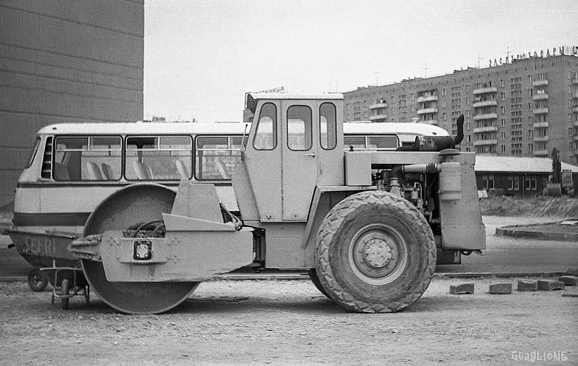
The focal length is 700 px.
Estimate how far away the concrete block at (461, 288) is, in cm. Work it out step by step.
Endpoints: (449, 289), (474, 288)
Real span ≈ 31.0 cm
Span in pixels = sqrt((474 - 449)^2 + (289 - 288)^2) = 25 px
Distance = focal length * real span / span in pixels = 700 * 31.0 / 25 = 868.0 cm
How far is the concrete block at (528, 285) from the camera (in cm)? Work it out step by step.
Endpoints: (517, 285), (537, 285)
Real span ≈ 25.6 cm
Span in pixels = 537 - 517 = 20 px
Distance = focal length * real span / span in pixels = 700 * 25.6 / 20 = 896.0 cm
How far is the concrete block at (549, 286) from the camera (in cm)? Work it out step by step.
Endpoints: (537, 285), (564, 285)
Real span ≈ 34.4 cm
Span in pixels = 564 - 537 = 27 px
Distance = focal length * real span / span in pixels = 700 * 34.4 / 27 = 891.9 cm
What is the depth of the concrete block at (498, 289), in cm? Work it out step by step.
Endpoints: (488, 288), (511, 288)
Real span ≈ 28.4 cm
Span in pixels = 511 - 488 = 23 px
Distance = focal length * real span / span in pixels = 700 * 28.4 / 23 = 864.3 cm
